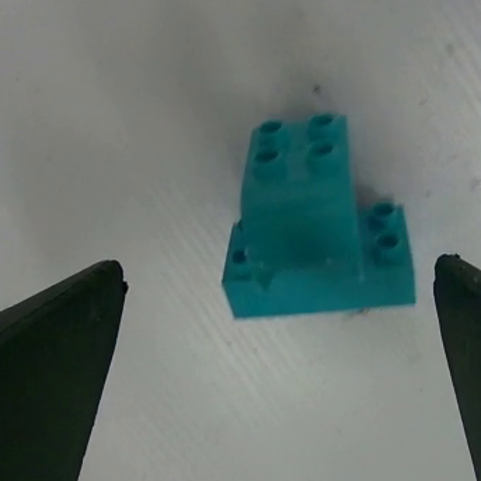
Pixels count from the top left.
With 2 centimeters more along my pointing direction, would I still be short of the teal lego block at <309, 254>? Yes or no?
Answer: No
